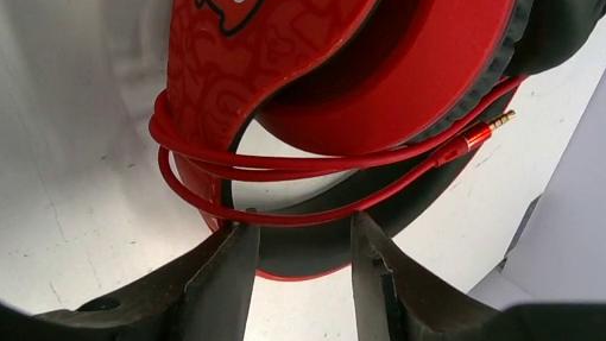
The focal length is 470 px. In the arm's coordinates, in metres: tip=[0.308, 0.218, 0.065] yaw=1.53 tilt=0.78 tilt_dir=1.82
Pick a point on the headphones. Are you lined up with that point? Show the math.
Headphones: at (412, 4)
Spot straight below the gripper: (214, 149)
Error right in the picture ≈ 0.005 m
Error up in the picture ≈ 0.076 m
Picture right, in the arm's axes = (cos(yaw), sin(yaw)) = (cos(1.53), sin(1.53)) = (0.041, 0.999)
Picture up, in the arm's axes = (-sin(yaw), cos(yaw)) = (-0.999, 0.041)
Move = error right · picture right + error up · picture up = 0.005 · (0.041, 0.999) + 0.076 · (-0.999, 0.041) = (-0.076, 0.008) m
New position = tip + move = (0.308, 0.218) + (-0.076, 0.008) = (0.232, 0.226) m
Distance to move = √((-0.076)² + 0.008²) = 0.076 m
Lined up (within 0.02 m)? 0.076 ≥ 0.02, so no
